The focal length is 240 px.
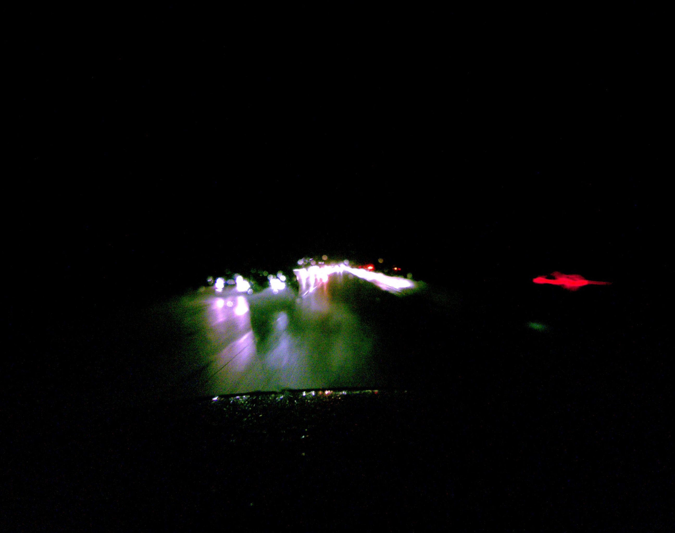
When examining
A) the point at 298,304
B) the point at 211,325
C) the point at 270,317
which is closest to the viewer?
the point at 211,325

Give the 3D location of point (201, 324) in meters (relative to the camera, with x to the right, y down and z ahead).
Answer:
(-4.28, 1.74, 7.41)

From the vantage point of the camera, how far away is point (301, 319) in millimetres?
7598

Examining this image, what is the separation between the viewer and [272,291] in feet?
32.9

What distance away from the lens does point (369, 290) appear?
50.8ft

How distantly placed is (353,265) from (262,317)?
552 centimetres

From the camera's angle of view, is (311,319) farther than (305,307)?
No

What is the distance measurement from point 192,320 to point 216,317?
2.40 ft

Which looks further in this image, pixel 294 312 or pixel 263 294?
pixel 263 294

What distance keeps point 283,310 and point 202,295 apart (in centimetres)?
914

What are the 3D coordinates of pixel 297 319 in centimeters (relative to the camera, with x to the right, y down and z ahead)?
(-134, 162, 757)

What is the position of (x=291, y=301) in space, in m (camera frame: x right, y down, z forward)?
(-2.35, 1.60, 11.75)

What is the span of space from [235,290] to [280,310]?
6458 millimetres

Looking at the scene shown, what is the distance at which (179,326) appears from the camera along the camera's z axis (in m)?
7.27

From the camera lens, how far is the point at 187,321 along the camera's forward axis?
26.0 feet

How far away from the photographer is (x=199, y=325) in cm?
724

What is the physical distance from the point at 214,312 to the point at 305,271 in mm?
47618

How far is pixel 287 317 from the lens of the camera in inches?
315

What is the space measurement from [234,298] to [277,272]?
4.16 m

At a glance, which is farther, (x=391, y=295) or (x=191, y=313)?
(x=391, y=295)

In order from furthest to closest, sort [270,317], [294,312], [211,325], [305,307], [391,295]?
1. [391,295]
2. [305,307]
3. [294,312]
4. [270,317]
5. [211,325]

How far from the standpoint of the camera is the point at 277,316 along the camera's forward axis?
833 cm

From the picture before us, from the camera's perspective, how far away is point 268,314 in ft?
32.4
